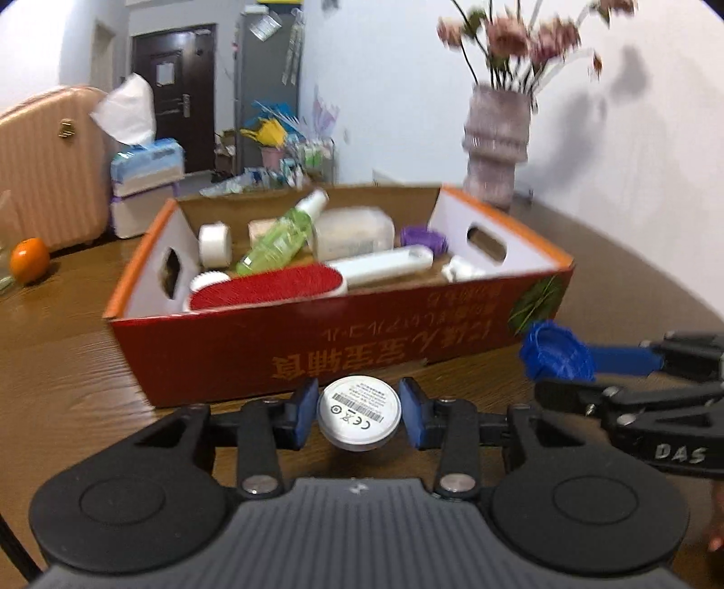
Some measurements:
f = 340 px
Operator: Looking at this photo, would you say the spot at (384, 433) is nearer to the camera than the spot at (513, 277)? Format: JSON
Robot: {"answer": true}
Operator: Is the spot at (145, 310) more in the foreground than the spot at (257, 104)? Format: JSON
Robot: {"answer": true}
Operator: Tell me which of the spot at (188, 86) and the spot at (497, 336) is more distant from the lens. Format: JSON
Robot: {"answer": "spot at (188, 86)"}
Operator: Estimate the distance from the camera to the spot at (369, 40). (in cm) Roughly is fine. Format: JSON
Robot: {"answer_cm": 131}
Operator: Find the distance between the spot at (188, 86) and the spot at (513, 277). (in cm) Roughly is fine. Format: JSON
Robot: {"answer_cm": 471}
